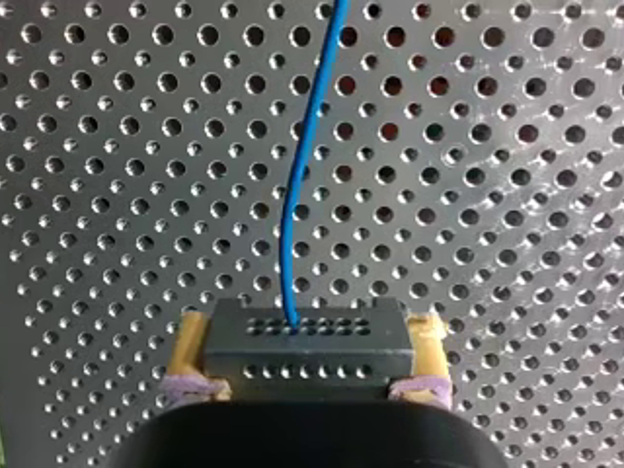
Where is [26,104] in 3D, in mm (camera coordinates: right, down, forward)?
(-139, -63, 286)

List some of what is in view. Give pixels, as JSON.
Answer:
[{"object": "blue cable", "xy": [297, 172]}]

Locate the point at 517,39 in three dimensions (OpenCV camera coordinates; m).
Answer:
(0.088, -0.083, 0.256)

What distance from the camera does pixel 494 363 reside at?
32.4 cm

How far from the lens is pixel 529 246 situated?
0.293 m

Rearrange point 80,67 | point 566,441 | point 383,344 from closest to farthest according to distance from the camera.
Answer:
point 383,344 < point 80,67 < point 566,441

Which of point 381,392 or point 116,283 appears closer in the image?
point 381,392

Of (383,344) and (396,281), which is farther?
(396,281)

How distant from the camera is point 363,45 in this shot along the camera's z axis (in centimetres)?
26.2

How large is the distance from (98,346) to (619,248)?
0.927ft

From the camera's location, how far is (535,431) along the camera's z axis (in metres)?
0.338

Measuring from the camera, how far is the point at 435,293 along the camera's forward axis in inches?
12.08

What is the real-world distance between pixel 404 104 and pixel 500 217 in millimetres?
73

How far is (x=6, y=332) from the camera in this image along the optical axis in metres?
0.337

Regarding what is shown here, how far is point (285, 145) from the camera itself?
11.10 inches

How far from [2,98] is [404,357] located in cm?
25.8

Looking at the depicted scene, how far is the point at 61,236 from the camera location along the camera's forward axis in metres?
0.310

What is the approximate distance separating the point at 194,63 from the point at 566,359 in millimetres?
247
